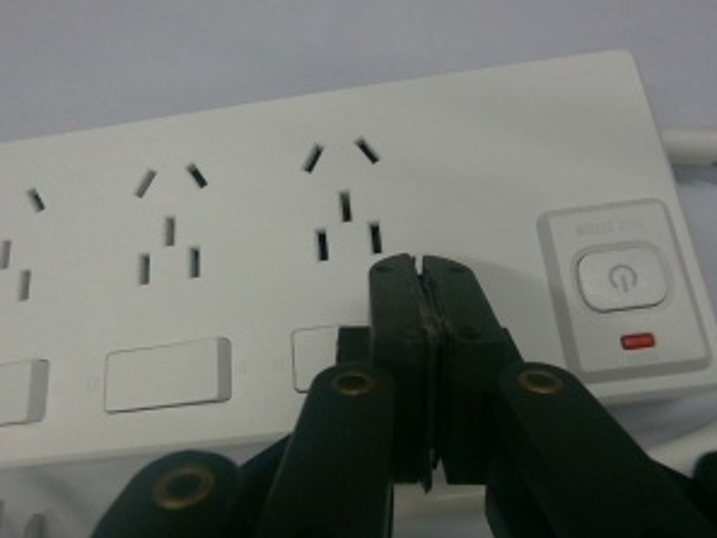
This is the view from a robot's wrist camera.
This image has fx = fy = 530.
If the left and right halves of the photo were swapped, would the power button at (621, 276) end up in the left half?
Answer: Yes.
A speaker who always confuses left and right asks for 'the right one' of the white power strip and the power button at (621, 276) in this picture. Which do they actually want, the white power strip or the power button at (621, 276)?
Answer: The white power strip.
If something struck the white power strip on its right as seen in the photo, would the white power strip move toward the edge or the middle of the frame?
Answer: The edge.
